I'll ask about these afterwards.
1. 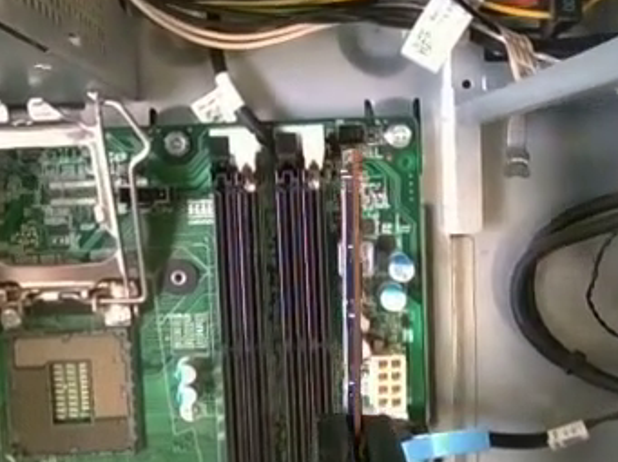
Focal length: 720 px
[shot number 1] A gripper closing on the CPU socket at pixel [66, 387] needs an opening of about 1.6 inches.
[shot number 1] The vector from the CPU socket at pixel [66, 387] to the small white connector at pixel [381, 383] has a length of 4.1 inches.
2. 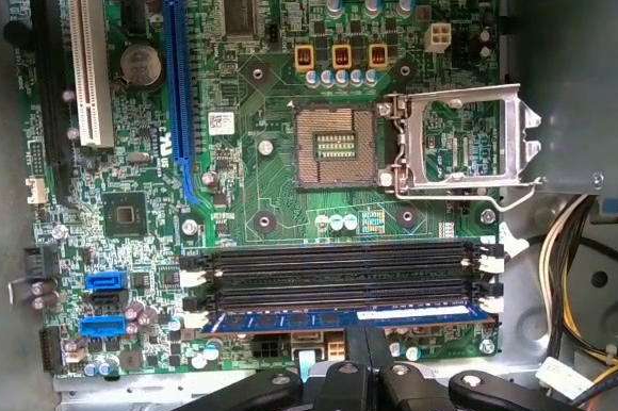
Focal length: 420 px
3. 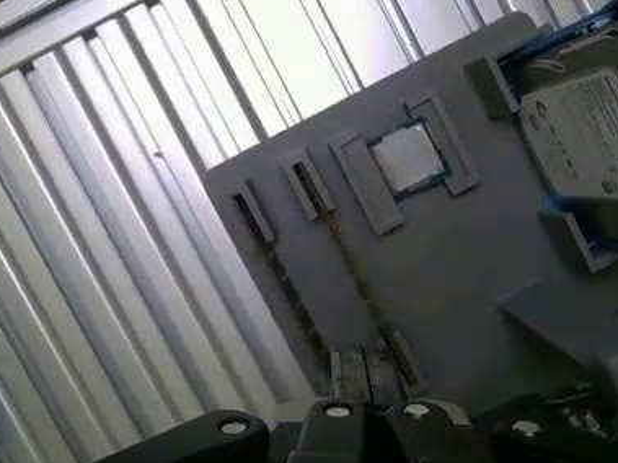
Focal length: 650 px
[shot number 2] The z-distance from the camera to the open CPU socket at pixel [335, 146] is 8.6 inches.
